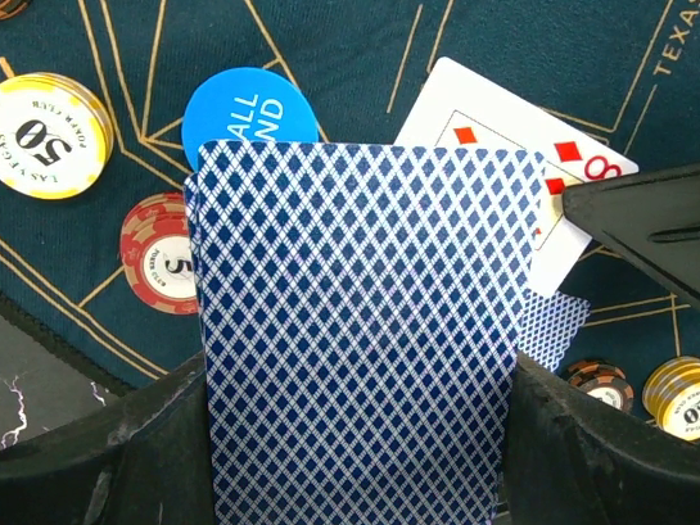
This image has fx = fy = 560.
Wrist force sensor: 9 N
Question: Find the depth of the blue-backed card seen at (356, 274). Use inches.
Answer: 4.2

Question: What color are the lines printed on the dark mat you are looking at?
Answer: Gold

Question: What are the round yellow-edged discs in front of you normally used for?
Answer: They are normally used for placing bets in games such as poker.

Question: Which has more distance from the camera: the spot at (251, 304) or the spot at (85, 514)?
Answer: spot at (251, 304)

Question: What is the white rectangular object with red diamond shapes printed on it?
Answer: It is a face-up playing card.

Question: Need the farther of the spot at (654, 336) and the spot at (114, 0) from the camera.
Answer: spot at (654, 336)

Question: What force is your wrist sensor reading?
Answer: My wrist force sensor is reading 9 N.

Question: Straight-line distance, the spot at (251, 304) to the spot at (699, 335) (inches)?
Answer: 10.8

